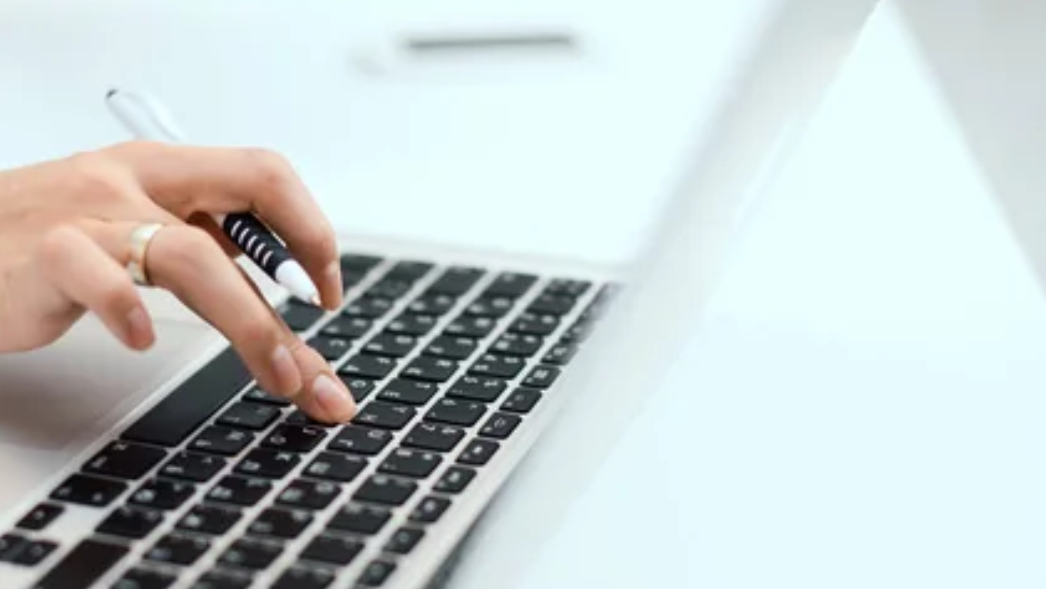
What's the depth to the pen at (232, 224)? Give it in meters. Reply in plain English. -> 0.878 m or so.
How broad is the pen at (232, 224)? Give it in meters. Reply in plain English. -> That'd be about 0.012 m.
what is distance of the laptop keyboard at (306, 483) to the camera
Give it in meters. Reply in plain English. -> Looks like 0.786 m.
